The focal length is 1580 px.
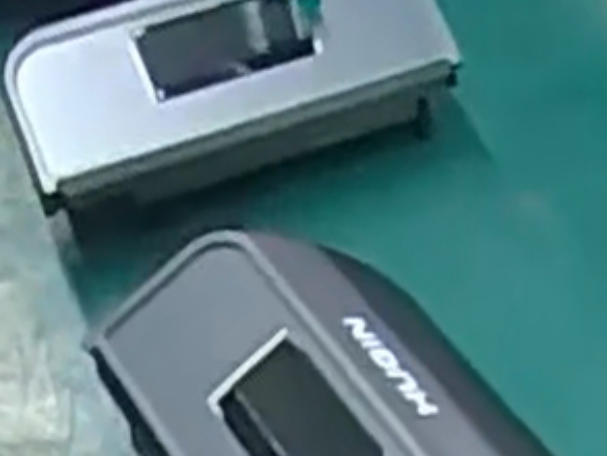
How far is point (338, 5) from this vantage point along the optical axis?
0.897ft

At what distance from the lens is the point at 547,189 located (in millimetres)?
265

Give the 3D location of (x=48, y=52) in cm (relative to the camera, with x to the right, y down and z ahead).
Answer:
(-4.2, -2.9, 26.7)

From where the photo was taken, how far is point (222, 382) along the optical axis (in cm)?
21.6

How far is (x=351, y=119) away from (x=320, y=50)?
13 mm

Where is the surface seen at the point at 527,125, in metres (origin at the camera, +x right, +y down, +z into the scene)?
(0.039, -0.018, 0.275)

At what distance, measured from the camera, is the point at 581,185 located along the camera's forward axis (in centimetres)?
26.3

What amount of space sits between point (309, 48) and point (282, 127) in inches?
0.57

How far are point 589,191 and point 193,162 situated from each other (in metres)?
0.066

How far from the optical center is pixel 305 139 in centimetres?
27.0

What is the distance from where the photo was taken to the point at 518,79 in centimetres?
28.2

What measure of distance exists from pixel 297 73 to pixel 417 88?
21mm

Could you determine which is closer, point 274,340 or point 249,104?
point 274,340

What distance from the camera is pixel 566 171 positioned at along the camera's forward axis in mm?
266

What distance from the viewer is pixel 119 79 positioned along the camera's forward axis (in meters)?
0.265

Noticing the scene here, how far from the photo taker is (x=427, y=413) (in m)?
0.202

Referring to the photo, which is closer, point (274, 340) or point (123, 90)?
point (274, 340)

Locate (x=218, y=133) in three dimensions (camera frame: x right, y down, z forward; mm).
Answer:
(-14, -16, 265)

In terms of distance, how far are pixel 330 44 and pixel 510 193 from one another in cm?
4.0

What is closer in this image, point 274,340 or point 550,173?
point 274,340
